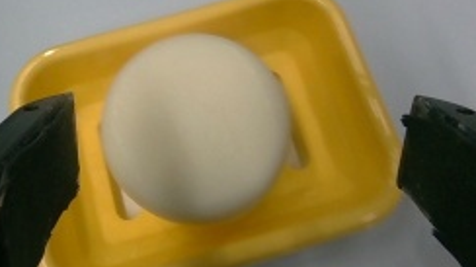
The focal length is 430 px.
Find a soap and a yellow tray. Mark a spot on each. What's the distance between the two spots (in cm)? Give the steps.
Soap: at (196, 123), depth ≈ 13.6 cm
Yellow tray: at (118, 258), depth ≈ 15.6 cm
Offset across the image ≈ 5.8 cm
Depth offset = 15.6 - 13.6 = 2.0 cm
Total distance = √(offset across the image² + depth offset²) = √(5.8² + 2.0²) = 6.1 cm
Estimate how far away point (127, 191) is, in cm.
13.7
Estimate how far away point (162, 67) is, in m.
0.143
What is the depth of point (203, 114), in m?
0.137
